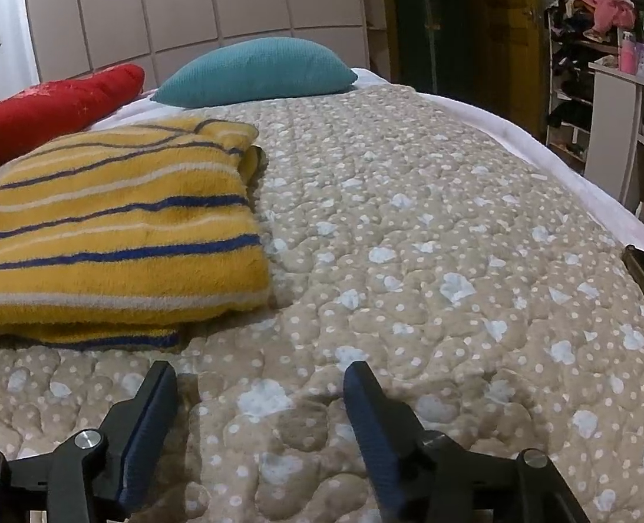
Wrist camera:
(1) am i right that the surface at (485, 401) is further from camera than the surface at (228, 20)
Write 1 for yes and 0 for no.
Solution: 0
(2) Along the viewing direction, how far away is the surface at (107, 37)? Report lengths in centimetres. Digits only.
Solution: 172.3
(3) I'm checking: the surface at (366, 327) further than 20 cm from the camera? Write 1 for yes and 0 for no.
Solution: 0
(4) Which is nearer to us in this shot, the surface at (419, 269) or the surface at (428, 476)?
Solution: surface at (428, 476)
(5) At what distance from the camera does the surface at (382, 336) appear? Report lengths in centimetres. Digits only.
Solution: 16.4
